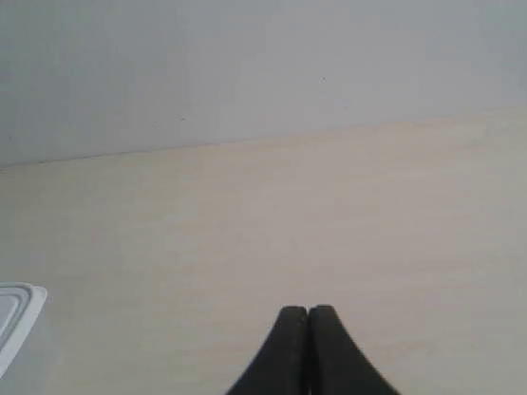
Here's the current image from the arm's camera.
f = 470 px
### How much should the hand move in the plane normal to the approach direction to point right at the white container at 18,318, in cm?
left 19.4 cm, then down 10.9 cm

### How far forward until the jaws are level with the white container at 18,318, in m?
about 0.178 m

